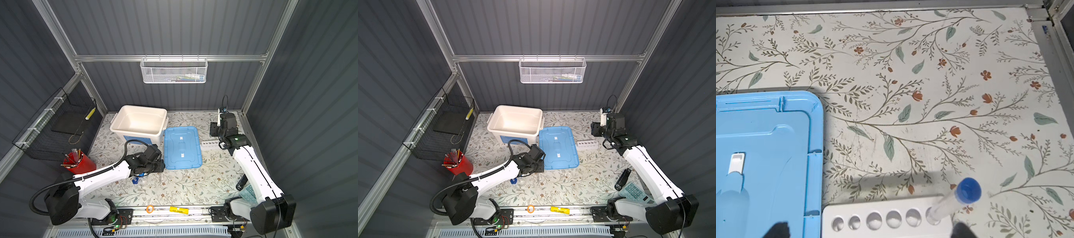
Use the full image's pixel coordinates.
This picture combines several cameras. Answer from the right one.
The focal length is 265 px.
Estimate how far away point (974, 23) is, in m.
0.475
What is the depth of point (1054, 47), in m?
0.466
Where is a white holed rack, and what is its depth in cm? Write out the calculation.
Position in the image: (886, 236)
Endpoints: (821, 231), (926, 219)
Size in the image = √((926 - 821)² + (231 - 219)²) = 106 px
True size ≈ 11.5 cm
Depth = focal length · true size / size in the image = 265 · 11.5 / 106 = 28.8 cm
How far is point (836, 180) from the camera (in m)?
0.359
